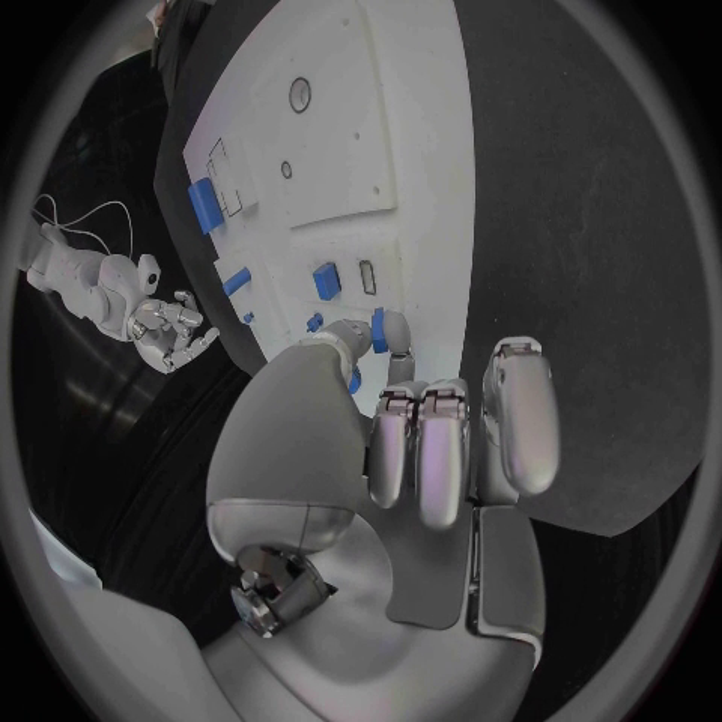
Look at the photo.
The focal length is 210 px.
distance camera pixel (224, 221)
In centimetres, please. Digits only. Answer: 22.2
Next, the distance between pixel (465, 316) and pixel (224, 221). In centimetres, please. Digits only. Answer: 31.4
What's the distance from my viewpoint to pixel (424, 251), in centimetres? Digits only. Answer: 12.5
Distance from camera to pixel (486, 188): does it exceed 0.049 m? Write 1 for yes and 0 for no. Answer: 1
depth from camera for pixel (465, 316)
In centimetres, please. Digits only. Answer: 13.4
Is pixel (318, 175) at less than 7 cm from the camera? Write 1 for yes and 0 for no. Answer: 0
